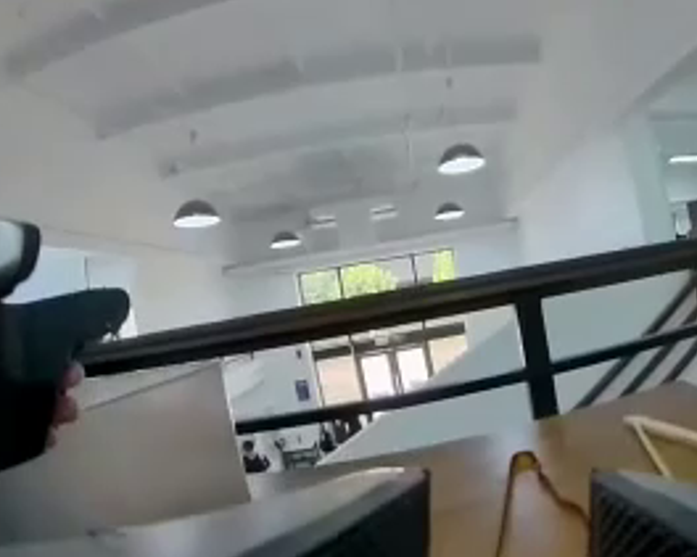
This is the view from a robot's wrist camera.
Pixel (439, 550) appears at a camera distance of 38.1 centimeters.
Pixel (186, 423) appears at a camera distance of 45.4 centimeters.
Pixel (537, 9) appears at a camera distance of 323.7 centimeters.
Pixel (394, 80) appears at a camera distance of 450.0 centimeters.
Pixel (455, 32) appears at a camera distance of 375.1 centimeters.
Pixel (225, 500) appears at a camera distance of 47.7 centimeters.
